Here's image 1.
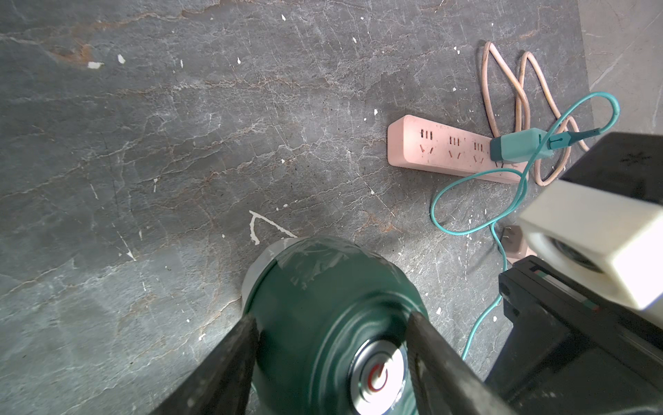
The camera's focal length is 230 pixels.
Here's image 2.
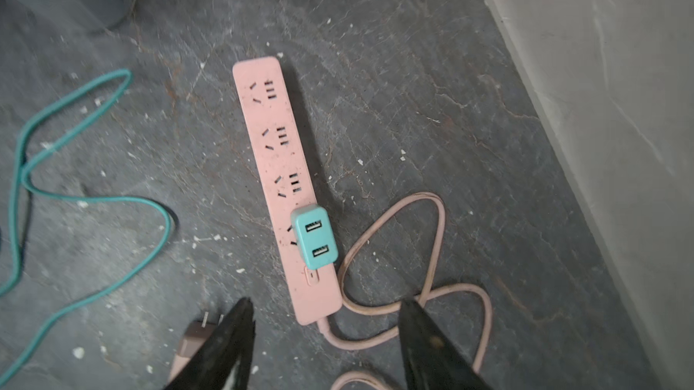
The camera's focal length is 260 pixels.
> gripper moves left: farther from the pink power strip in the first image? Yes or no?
yes
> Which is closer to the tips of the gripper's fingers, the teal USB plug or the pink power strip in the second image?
the teal USB plug
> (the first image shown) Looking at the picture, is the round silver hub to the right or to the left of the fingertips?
right
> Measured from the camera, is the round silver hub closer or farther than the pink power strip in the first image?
closer
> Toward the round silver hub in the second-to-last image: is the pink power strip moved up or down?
down
